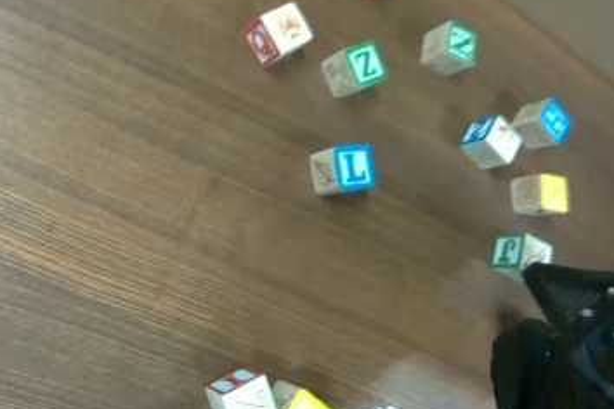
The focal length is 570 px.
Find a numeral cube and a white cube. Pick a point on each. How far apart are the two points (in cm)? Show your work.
Numeral cube: at (280, 30), depth ≈ 38.5 cm
White cube: at (491, 141), depth ≈ 44.5 cm
Difference in the image plane ≈ 18.8 cm
Depth difference = 44.5 − 38.5 = 6.0 cm
Total distance = √(difference in the image plane² + depth difference²) = √(18.8² + 6.0²) = 19.7 cm
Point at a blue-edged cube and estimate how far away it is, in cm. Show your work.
Position in the image: (342, 165)
Opposite edges: (313, 172), (373, 166)
Size in pixels = √((373 − 313)² + (172 − 166)²) = 60 px
Physical size ≈ 4.2 cm
Distance = focal length × physical size ÷ size in pixels = 570 × 4.2 ÷ 60 = 39.9 cm
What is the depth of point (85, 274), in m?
0.33
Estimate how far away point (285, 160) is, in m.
0.40
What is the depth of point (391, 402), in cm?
39.4
